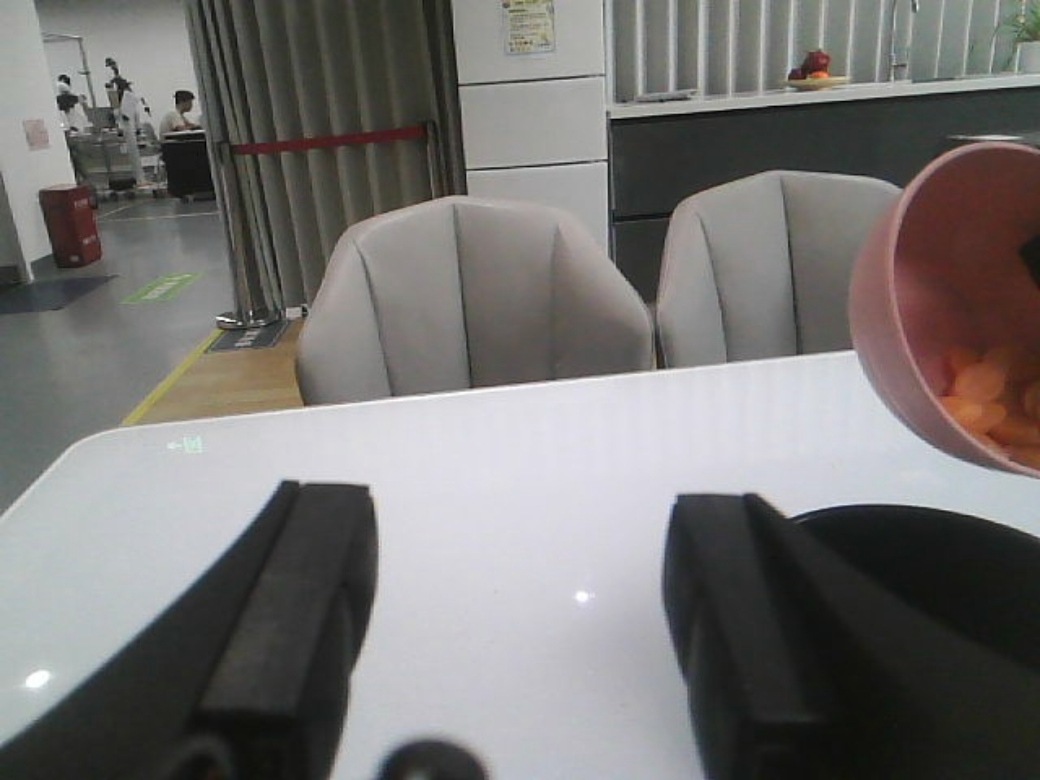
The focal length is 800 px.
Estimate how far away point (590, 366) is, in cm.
112.8
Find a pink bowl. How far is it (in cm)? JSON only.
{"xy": [944, 283], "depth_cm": 35.6}
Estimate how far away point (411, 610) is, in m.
0.53
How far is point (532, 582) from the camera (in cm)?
54.9
